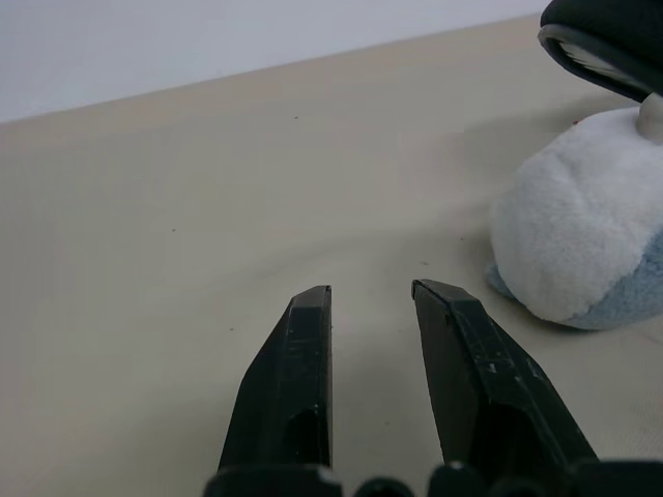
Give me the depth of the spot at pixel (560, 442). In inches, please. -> 2.3
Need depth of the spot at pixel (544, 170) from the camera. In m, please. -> 0.140
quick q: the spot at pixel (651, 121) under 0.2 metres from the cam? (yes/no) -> Yes
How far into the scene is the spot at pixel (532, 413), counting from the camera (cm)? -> 6.0
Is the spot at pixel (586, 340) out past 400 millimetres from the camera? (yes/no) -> No
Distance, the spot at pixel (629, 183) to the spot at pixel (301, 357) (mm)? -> 114
